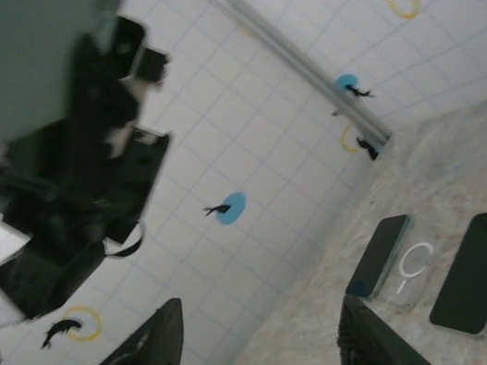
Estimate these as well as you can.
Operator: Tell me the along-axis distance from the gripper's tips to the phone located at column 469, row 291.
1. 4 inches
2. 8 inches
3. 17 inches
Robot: 2
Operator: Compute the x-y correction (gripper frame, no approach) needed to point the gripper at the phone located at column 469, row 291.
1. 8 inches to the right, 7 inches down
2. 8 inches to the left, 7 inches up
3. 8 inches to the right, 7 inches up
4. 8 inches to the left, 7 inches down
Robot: 1
